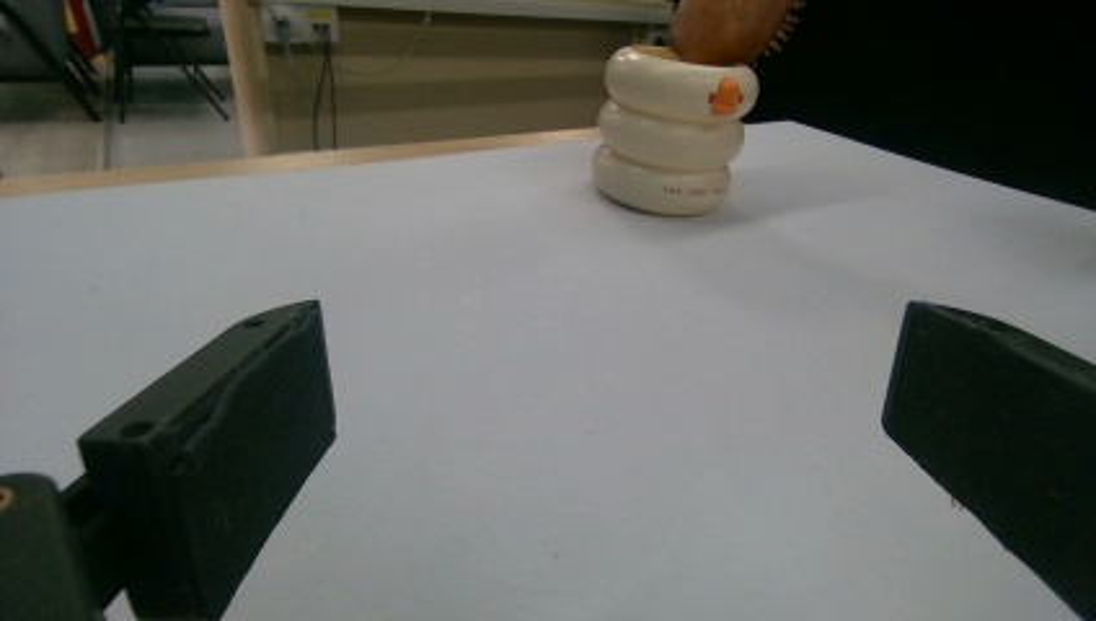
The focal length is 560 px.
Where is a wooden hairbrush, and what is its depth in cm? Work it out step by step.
Location: (725, 32)
Edge pixels: (670, 33), (789, 33)
Apparent span = 789 - 670 = 119 px
Physical span ~ 8.1 cm
Distance = focal length * physical span / apparent span = 560 * 8.1 / 119 = 38.1 cm
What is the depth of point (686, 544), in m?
0.172
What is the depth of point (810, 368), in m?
0.258
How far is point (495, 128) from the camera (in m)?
1.740
